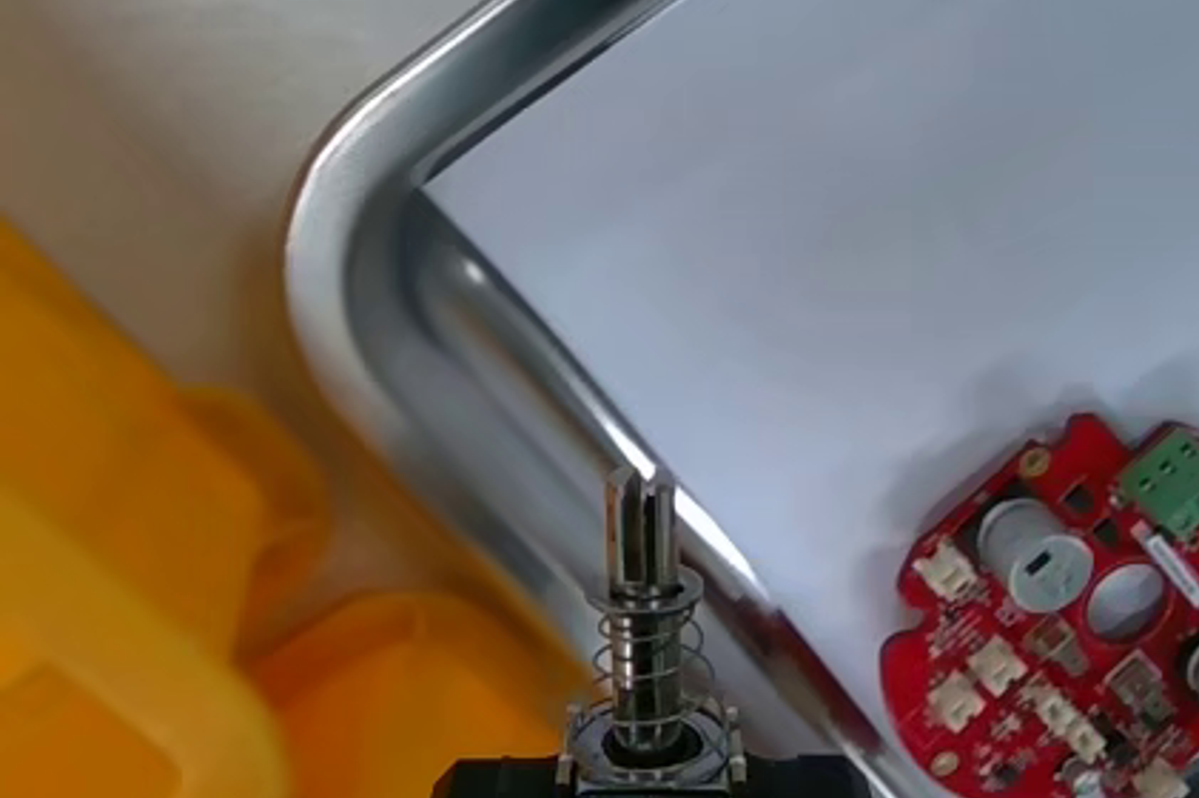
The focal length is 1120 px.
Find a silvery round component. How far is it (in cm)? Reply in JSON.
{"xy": [1026, 554], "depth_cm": 19.8}
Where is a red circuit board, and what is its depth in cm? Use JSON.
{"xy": [998, 742], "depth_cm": 23.0}
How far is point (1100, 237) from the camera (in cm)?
20.2
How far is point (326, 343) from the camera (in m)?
0.171
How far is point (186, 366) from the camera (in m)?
0.201
